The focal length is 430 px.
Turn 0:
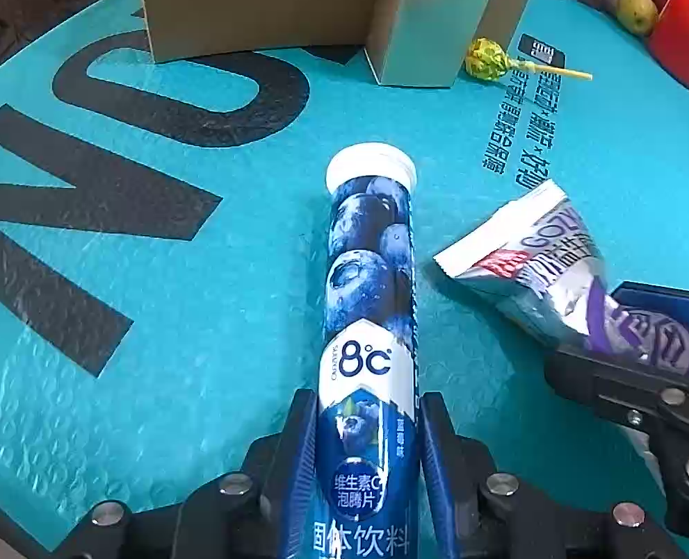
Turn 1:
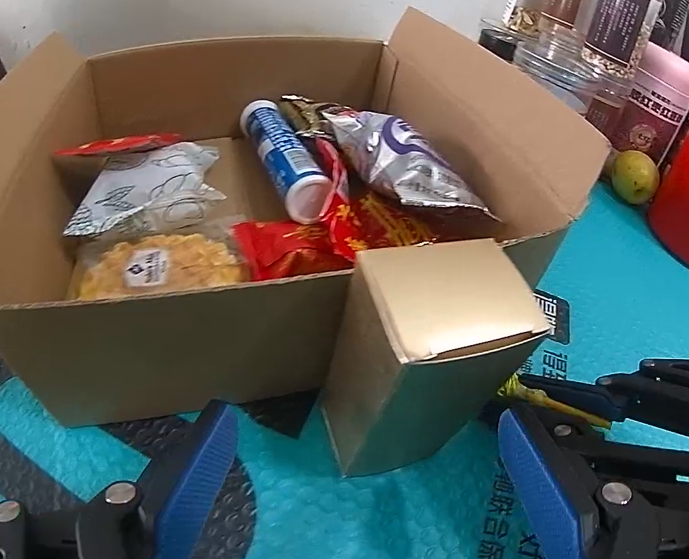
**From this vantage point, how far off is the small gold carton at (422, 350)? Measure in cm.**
About 9.3 cm.

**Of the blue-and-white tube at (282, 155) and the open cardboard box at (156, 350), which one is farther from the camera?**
The blue-and-white tube.

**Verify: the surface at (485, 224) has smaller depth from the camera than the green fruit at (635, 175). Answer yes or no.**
Yes.

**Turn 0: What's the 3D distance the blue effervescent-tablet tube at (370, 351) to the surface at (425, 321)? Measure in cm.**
About 4.5 cm.

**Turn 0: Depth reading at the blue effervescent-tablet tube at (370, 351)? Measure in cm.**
About 11.0 cm.

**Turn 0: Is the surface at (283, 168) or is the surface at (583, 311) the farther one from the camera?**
The surface at (283, 168).

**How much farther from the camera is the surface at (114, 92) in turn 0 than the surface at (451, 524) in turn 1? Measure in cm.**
3.9 cm.

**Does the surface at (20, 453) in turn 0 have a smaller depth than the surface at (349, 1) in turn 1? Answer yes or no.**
Yes.

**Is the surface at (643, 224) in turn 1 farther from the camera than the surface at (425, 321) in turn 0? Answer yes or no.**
Yes.

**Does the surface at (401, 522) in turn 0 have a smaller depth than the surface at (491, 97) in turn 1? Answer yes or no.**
Yes.

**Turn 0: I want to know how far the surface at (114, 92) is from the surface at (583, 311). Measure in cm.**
About 24.2 cm.

